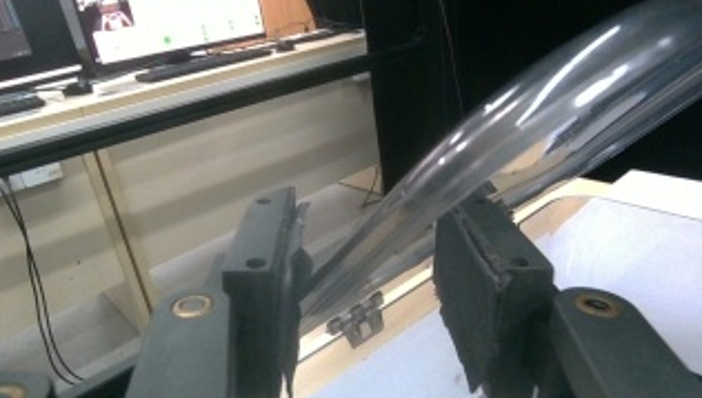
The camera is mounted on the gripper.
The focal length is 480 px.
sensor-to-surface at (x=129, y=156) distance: 124 cm.
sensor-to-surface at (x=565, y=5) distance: 119 cm.
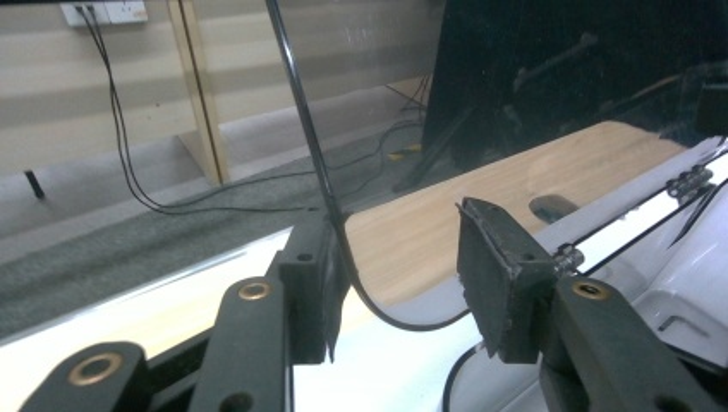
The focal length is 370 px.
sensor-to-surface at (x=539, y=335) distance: 7 cm.
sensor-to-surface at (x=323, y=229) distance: 9 cm.
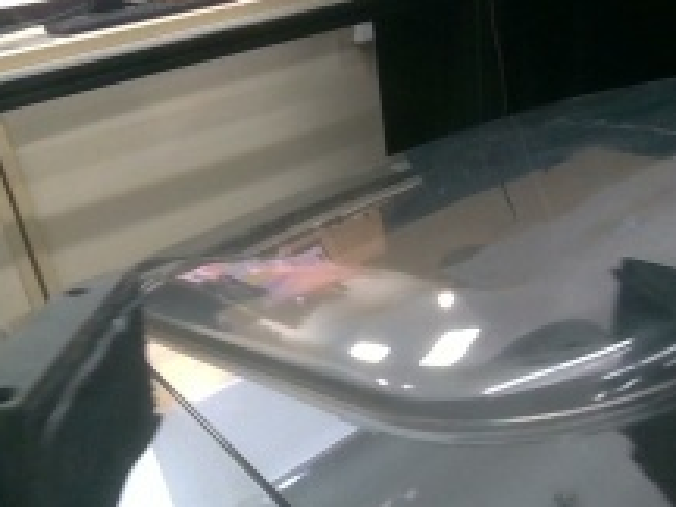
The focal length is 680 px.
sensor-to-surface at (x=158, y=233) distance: 150 cm.
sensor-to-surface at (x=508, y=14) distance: 134 cm.
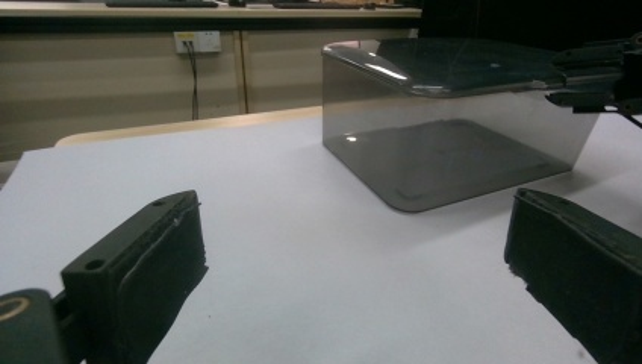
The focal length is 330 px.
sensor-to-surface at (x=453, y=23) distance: 136 cm.
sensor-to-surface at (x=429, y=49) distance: 31 cm.
